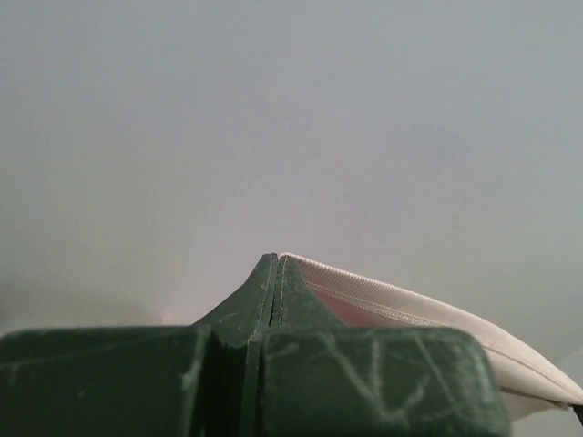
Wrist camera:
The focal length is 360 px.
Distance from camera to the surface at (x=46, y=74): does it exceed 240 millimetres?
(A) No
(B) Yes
B
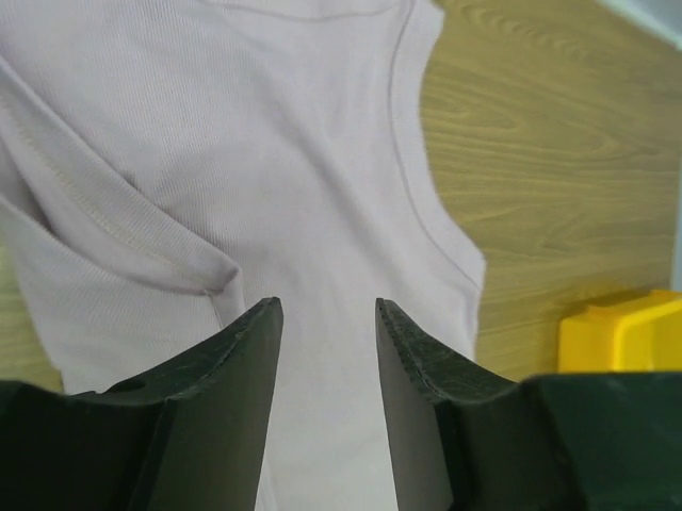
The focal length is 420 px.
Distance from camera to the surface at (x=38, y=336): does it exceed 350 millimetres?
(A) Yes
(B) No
B
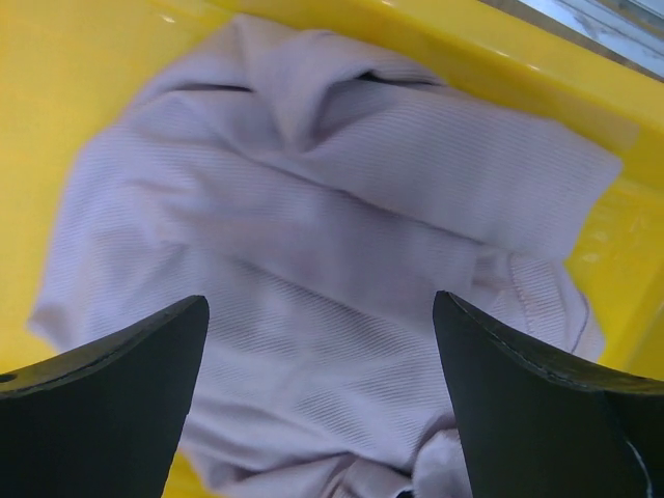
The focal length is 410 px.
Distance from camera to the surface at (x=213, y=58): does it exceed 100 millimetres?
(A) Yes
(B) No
A
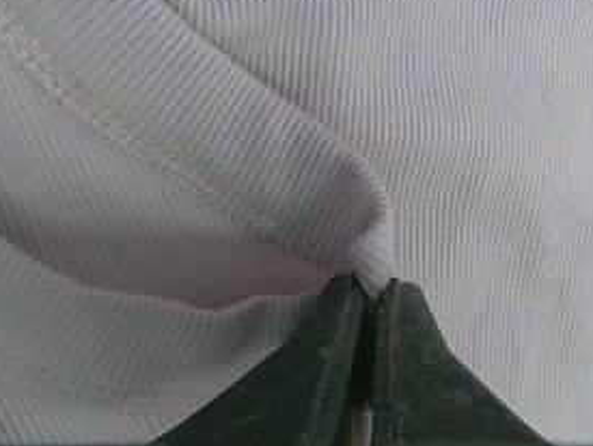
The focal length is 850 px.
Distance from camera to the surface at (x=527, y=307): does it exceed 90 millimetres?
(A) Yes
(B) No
A
